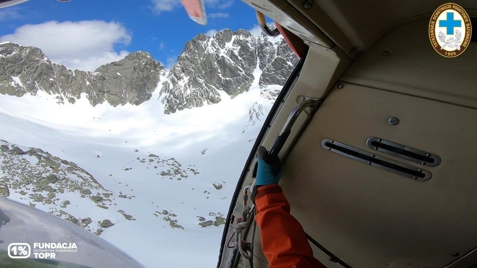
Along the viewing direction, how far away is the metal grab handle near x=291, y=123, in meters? 1.083
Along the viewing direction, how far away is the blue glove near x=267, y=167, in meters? 1.193
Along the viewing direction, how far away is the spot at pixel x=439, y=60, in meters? 0.840
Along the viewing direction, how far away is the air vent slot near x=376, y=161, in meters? 1.011
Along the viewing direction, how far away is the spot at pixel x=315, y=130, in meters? 1.093
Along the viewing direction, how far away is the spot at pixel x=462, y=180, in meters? 0.905
